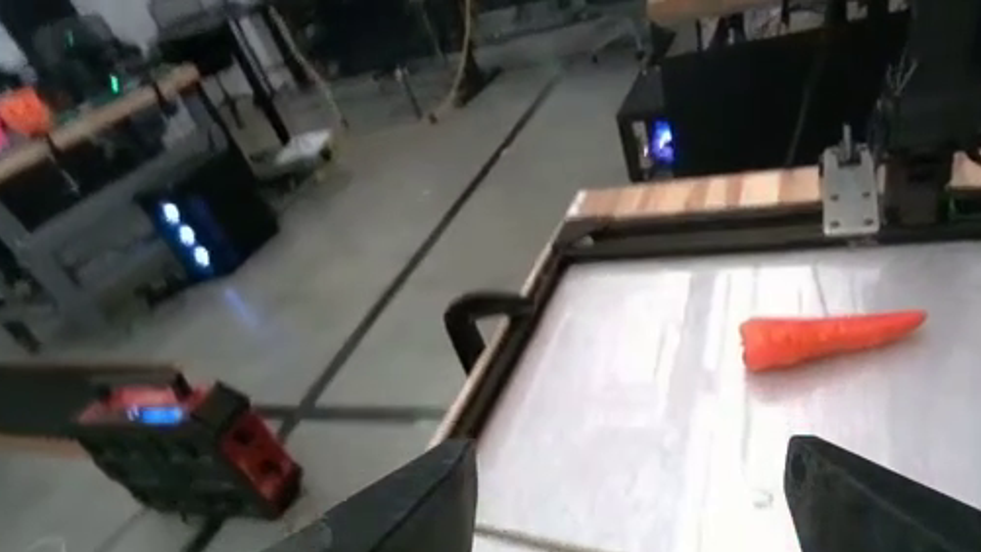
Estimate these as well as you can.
lateral delta fingertips to the carrot
A. 15.8 centimeters to the right B. 15.8 centimeters to the left
Answer:
A.
Distance of the carrot from the lens?
A. 130.4 centimeters B. 50.3 centimeters C. 31.2 centimeters D. 81.0 centimeters
Answer:
B.
